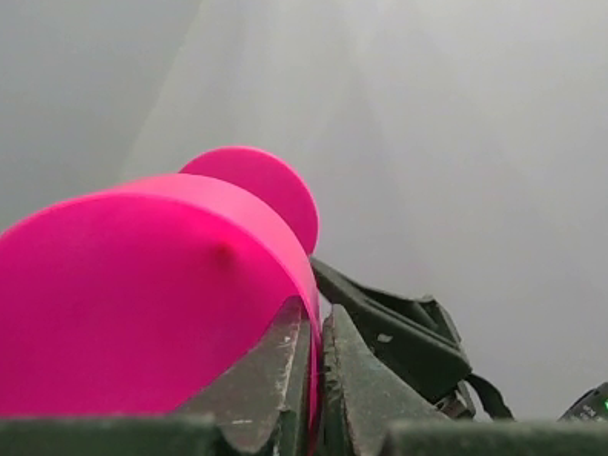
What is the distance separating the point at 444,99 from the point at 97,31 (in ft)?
1.359

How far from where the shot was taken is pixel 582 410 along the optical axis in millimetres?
291

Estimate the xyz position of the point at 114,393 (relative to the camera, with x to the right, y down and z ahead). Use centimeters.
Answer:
(-4.7, 4.1, 15.0)

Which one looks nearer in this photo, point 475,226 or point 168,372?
point 168,372

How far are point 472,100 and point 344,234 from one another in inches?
8.45

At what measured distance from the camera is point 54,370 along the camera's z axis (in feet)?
0.474

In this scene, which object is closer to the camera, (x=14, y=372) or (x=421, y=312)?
(x=14, y=372)

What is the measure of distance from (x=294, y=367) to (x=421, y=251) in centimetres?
61.6

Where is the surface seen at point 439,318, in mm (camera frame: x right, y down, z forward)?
(72, 48, 315)

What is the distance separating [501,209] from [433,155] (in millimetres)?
99

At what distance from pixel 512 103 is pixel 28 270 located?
622 mm

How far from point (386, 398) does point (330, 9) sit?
72.5cm

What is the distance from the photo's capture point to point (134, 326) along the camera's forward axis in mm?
147

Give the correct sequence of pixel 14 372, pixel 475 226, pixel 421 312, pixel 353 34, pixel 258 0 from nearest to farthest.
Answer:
pixel 14 372 → pixel 421 312 → pixel 475 226 → pixel 353 34 → pixel 258 0

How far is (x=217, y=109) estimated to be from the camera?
0.810 m

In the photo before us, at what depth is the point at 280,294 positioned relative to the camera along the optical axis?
0.146m

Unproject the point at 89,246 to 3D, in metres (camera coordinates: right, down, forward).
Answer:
(-0.049, 0.004, 0.139)

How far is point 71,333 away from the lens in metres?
0.144

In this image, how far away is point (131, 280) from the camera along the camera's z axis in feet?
0.470

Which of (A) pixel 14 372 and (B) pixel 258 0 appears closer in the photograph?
(A) pixel 14 372

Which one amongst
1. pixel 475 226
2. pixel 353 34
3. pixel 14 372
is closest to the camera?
pixel 14 372

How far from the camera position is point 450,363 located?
0.832 feet

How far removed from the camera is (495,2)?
0.673 meters
